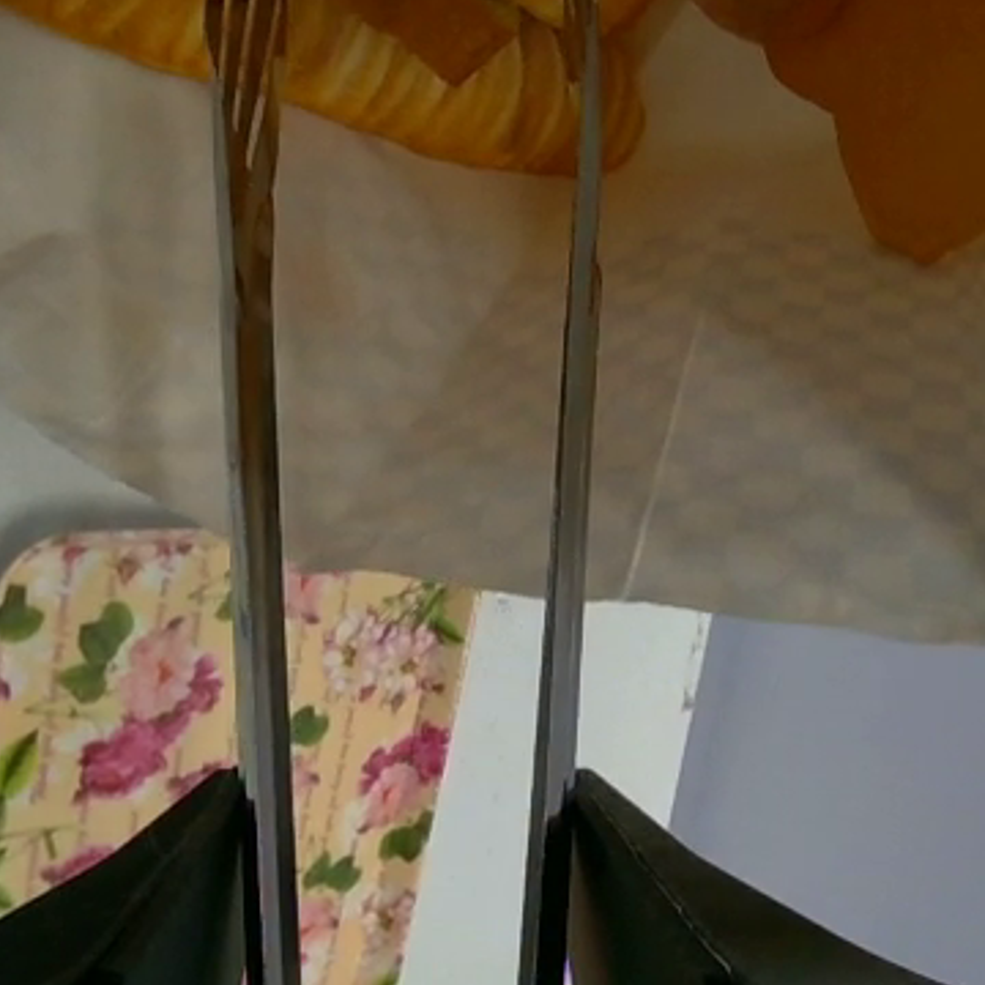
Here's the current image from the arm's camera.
fingertip-to-fake bread at pixel (x=335, y=47) lateral offset:
0.8 in to the left
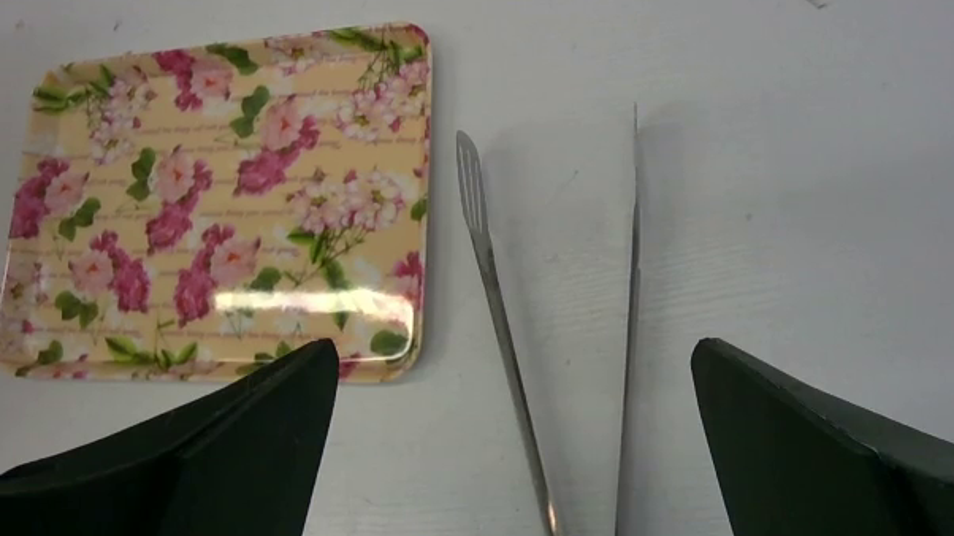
fingertip-to-floral tray at pixel (x=221, y=197) lateral offset:
7.3 in to the left
